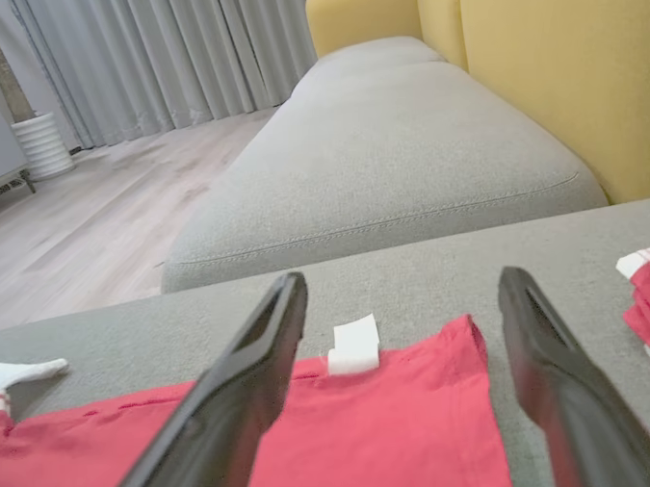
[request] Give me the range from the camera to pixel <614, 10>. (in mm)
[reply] 456 mm
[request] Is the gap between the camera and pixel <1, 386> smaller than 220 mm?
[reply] no
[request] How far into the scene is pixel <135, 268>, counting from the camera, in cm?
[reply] 150.8 cm
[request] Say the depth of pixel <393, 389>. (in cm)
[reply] 21.8 cm
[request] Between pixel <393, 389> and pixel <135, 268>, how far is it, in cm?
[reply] 141.8 cm
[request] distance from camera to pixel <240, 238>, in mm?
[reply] 578 mm
